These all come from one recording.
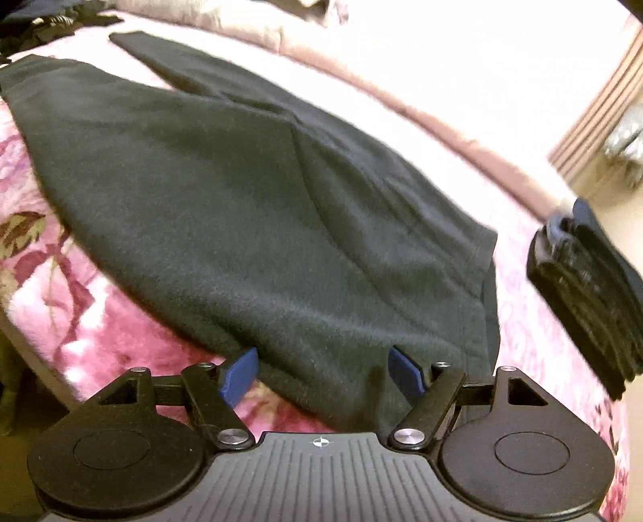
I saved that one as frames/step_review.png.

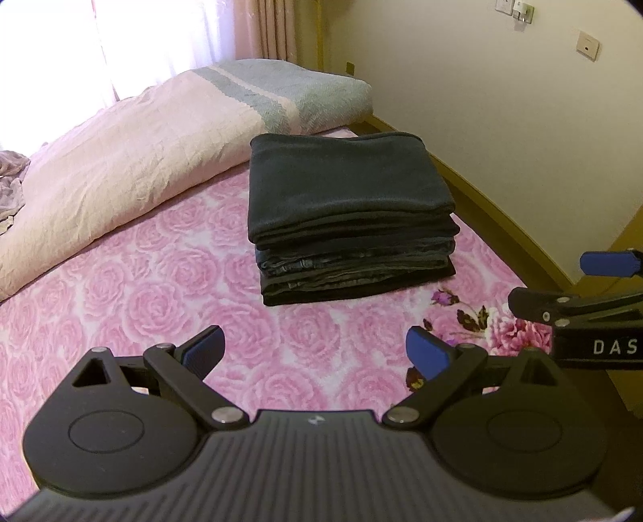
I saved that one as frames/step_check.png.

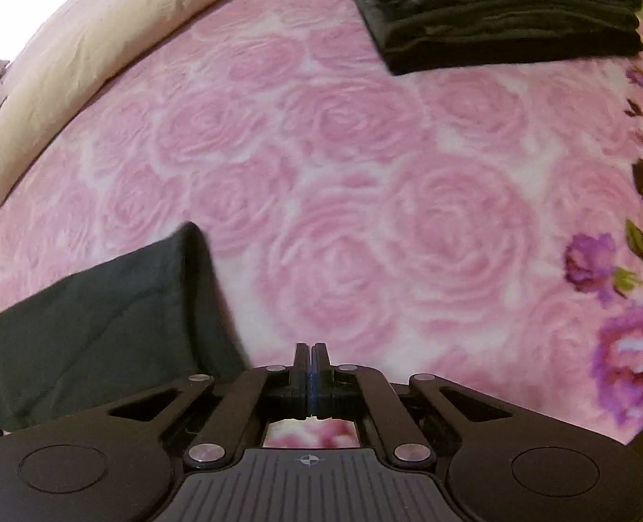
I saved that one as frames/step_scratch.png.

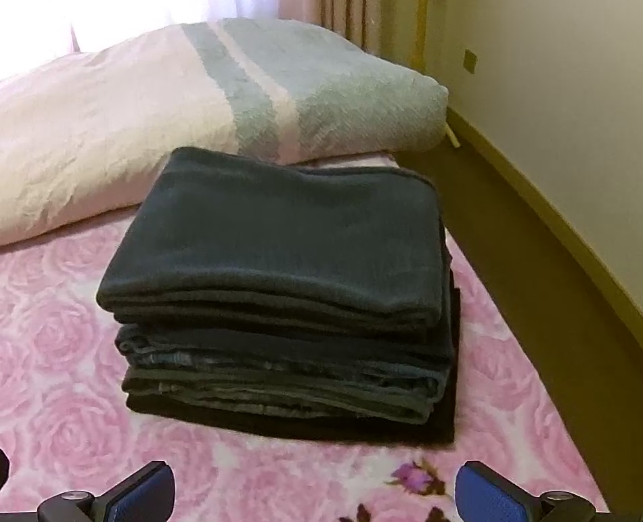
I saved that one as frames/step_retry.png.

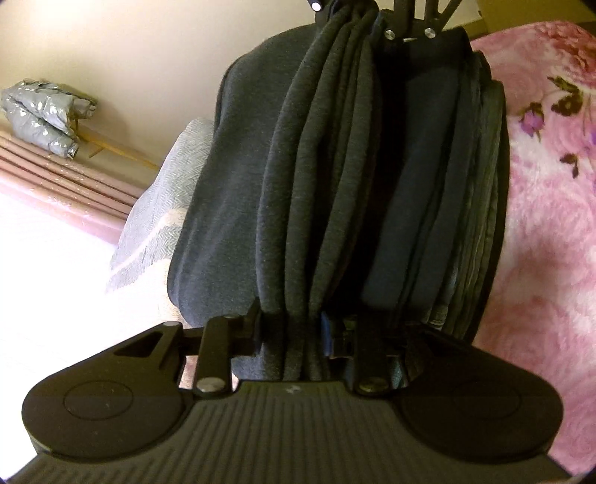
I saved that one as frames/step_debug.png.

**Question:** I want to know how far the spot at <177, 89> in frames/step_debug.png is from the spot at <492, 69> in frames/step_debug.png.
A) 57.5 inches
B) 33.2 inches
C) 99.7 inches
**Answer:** A) 57.5 inches

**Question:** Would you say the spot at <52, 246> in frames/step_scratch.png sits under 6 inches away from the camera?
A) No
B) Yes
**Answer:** A) No

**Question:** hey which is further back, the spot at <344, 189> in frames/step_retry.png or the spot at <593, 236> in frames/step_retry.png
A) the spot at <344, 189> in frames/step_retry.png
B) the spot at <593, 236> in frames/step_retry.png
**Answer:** B) the spot at <593, 236> in frames/step_retry.png

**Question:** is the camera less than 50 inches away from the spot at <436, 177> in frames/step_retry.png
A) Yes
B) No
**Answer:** B) No

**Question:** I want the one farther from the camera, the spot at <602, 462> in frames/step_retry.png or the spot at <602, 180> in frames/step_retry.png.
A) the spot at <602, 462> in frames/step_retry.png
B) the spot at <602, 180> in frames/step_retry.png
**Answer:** B) the spot at <602, 180> in frames/step_retry.png

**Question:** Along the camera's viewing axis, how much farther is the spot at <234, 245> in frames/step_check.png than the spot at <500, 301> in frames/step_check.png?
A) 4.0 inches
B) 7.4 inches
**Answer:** A) 4.0 inches

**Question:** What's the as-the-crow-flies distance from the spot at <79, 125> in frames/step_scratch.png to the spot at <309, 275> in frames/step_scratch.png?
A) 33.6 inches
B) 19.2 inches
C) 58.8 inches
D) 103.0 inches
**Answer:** B) 19.2 inches

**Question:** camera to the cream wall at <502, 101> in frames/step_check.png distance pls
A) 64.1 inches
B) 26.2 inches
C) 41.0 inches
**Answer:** C) 41.0 inches

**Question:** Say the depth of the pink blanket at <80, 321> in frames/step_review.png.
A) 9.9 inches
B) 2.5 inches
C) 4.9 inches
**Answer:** C) 4.9 inches

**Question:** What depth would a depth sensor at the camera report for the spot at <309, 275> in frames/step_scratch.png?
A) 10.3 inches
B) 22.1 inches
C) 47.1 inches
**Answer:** A) 10.3 inches

